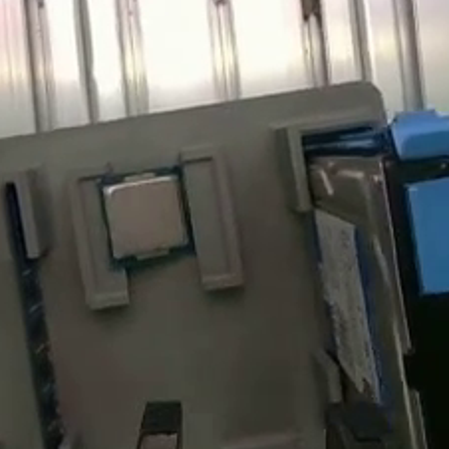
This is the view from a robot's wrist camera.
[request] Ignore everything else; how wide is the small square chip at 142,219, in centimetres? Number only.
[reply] 3.2
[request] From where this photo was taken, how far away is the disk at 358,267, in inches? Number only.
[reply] 8.9
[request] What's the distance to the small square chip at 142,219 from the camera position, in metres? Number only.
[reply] 0.323
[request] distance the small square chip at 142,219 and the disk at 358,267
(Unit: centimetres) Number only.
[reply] 11.9
